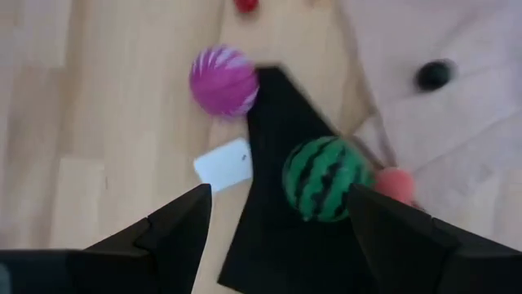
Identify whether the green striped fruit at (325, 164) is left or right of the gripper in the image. It's right for the green striped fruit at (325, 164).
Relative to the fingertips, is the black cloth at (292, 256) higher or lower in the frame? In the frame, the black cloth at (292, 256) appears lower than the fingertips.
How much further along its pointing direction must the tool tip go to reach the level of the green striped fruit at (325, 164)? About 6.6 cm, forward only.
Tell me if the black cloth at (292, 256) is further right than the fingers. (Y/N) Y
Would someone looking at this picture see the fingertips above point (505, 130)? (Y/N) N.
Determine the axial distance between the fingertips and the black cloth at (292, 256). It's 8.8 cm.
